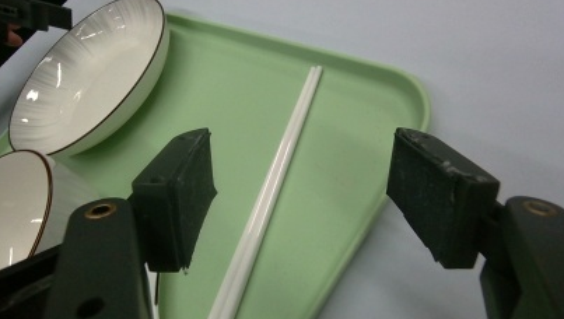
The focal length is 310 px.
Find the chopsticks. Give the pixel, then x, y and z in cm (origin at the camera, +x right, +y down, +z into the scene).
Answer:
(269, 196), at (-0.7, 2.1, 17.2)

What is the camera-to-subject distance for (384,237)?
0.14 metres

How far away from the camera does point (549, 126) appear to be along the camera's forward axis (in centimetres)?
13.6

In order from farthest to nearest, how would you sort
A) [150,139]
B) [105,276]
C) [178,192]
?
[150,139], [178,192], [105,276]

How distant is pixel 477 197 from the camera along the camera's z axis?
0.07 metres

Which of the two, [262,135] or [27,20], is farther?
[27,20]

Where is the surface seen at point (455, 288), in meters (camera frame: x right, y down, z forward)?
(0.070, 0.052, 0.121)

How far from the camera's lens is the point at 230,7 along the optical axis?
28.7 cm

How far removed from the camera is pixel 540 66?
0.490 ft

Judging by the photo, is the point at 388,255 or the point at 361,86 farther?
the point at 361,86

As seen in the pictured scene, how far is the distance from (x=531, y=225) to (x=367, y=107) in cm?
12.0

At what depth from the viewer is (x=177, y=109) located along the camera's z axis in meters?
0.24

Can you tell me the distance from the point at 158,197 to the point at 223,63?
0.20 m

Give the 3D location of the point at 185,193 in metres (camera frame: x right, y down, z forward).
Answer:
(-0.025, 0.009, 0.080)

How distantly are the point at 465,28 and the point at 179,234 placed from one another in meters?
0.19

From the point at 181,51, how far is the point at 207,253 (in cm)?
19.5

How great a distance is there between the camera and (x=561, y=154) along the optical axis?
128 millimetres

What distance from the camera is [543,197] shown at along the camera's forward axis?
12.4cm
